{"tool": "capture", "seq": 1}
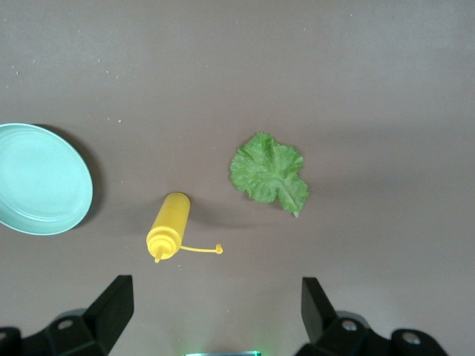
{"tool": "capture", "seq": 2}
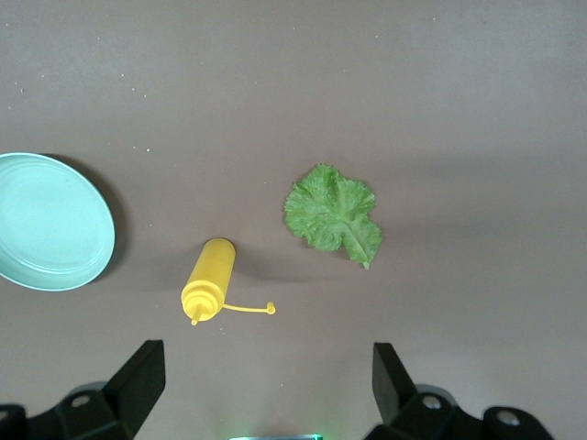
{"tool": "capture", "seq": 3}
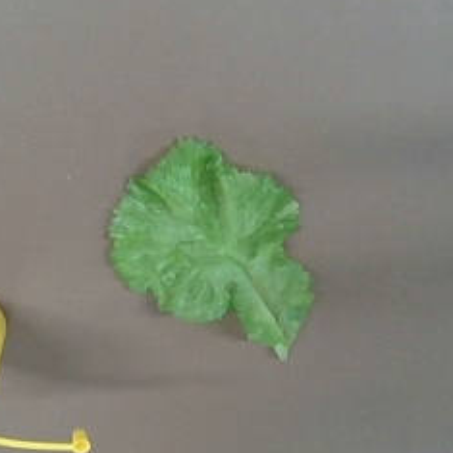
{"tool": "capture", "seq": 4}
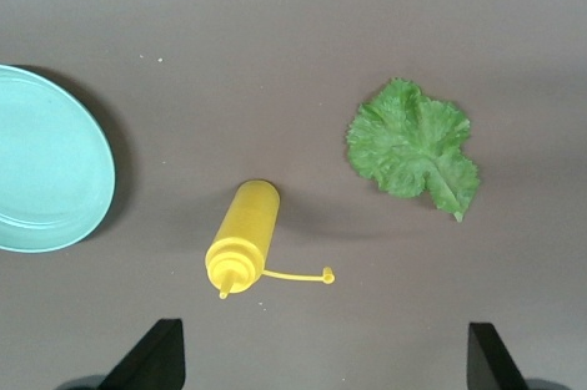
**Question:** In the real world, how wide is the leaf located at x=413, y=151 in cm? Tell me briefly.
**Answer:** Roughly 14.6 cm.

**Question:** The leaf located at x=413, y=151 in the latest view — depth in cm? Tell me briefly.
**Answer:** 49.5 cm from the camera.

